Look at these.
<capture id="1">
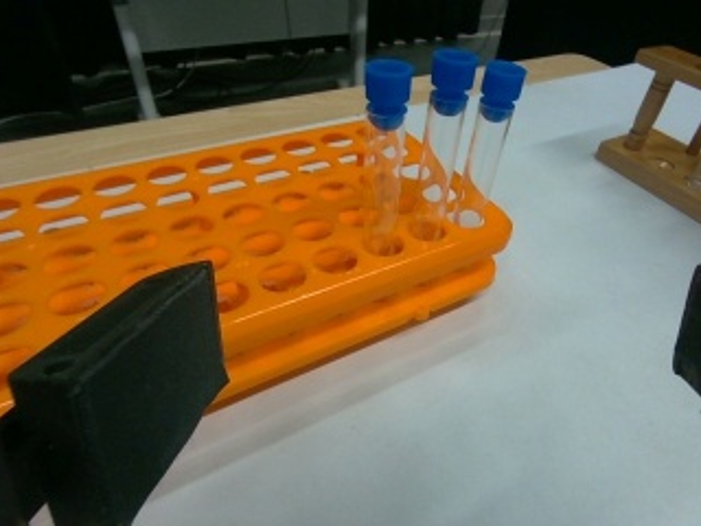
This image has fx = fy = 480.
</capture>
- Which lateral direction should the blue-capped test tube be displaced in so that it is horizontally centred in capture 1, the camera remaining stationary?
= left
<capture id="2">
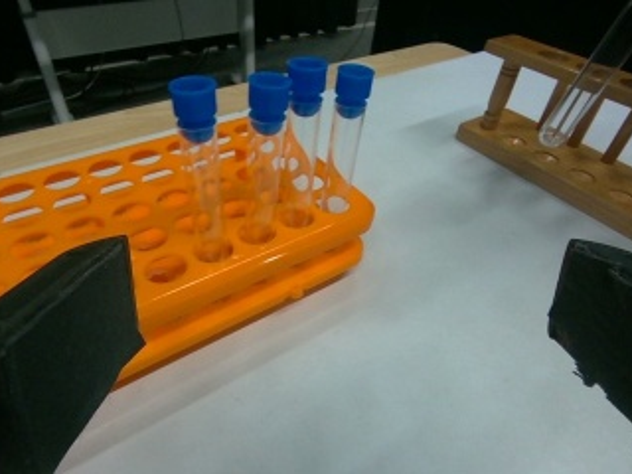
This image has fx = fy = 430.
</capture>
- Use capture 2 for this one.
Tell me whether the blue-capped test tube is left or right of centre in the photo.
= left
